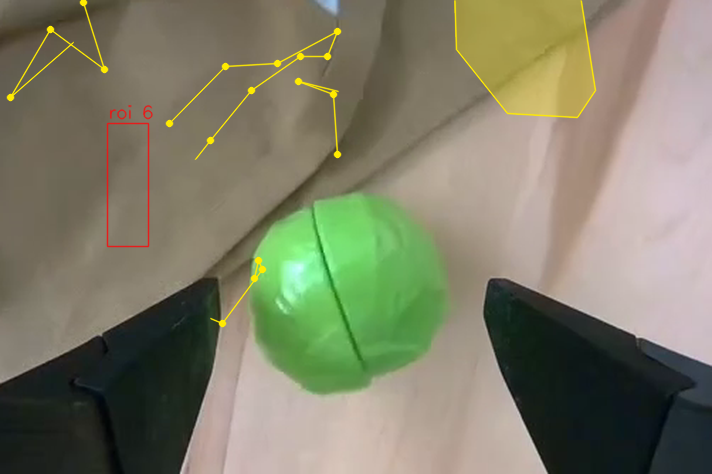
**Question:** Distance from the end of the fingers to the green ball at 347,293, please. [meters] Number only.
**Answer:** 0.007

